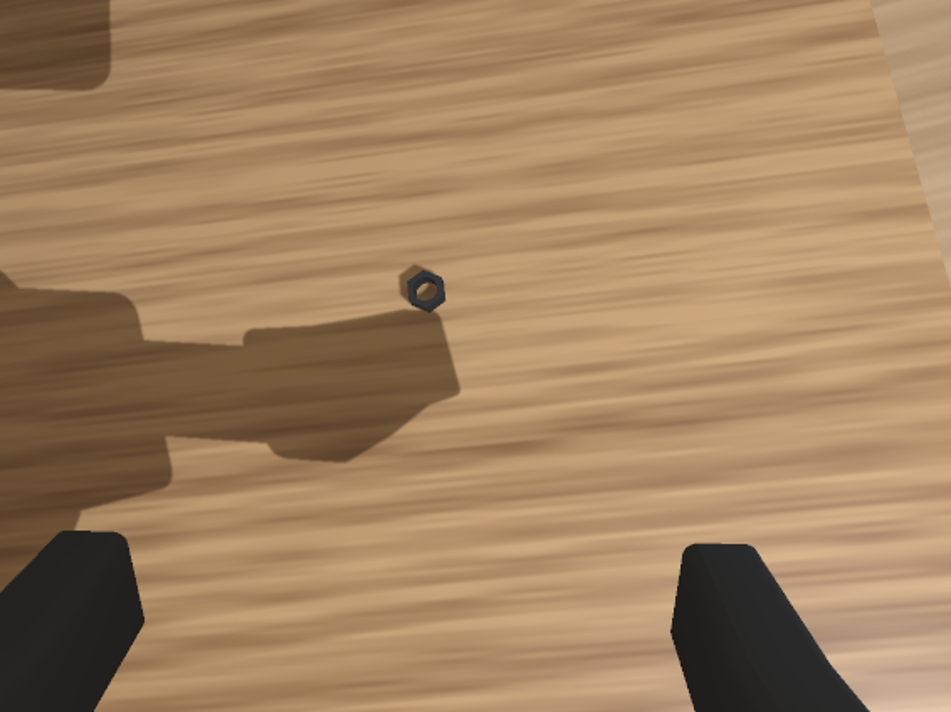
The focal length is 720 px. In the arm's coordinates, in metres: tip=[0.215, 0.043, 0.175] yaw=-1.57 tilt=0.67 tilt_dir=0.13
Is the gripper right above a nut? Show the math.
Nut: at (419, 282)
Where the gripper would land if lowered vertically: (471, 558)
Offset right in the image ≈ -0.016 m
Offset up in the image ≈ 0.072 m
Image right, in the arm's axes = (cos(yaw), sin(yaw)) = (cos(-1.57), sin(-1.57)) = (0.001, -1.000)
Image up, in the arm's axes = (-sin(yaw), cos(yaw)) = (1.000, 0.001)
Move = offset right · image right + offset up · image up = -0.016 · (0.001, -1.000) + 0.072 · (1.000, 0.001) = (0.072, 0.016) m
New position = tip + move = (0.215, 0.043) + (0.072, 0.016) = (0.287, 0.059) m
Distance to move = √(0.072² + 0.016²) = 0.074 m
Lined up (within 0.02 m)? 0.074 ≥ 0.02, so no
